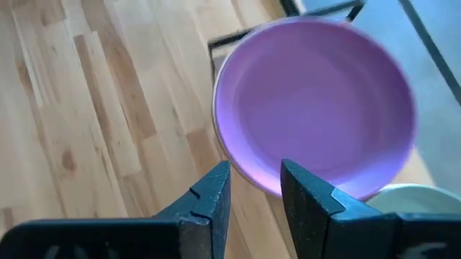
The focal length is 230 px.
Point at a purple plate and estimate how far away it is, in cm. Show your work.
Location: (313, 108)
Edges: (213, 104), (414, 111)
Apparent size = √((414 − 213)² + (111 − 104)²) = 201 px
Real size ≈ 19.6 cm
Depth = focal length × real size ÷ apparent size = 230 × 19.6 ÷ 201 = 22.4 cm
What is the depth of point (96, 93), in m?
0.416
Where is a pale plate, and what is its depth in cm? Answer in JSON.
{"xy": [410, 198], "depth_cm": 24.9}
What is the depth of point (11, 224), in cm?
36.5
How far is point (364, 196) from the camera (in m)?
0.208
